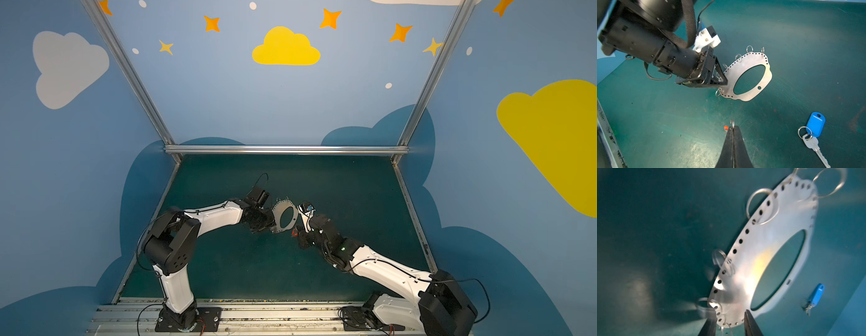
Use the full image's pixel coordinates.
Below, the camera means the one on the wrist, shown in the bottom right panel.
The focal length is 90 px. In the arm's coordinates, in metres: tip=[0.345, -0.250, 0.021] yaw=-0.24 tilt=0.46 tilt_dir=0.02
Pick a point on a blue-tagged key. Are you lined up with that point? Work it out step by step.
Blue-tagged key: pixel (816, 294)
Where the gripper would land: (724, 308)
Error right in the image ≈ 0.207 m
Error up in the image ≈ -0.048 m (measured parallel to the ground, though from here the point appears above the landing spot)
Image right, in the arm's axes = (cos(yaw), sin(yaw)) = (cos(-0.24), sin(-0.24)) = (0.971, -0.238)
Image up, in the arm's axes = (-sin(yaw), cos(yaw)) = (0.238, 0.971)
Move = error right * image right + error up * image up = 0.207 * (0.971, -0.238) + (-0.048) * (0.238, 0.971) = (0.190, -0.096) m
New position = tip + move = (0.345, -0.250) + (0.190, -0.096) = (0.535, -0.346) m
Length of the move = sqrt(0.190^2 + (-0.096)^2) = 0.213 m
Lined up (within 0.02 m)? 0.213 >= 0.02, so no
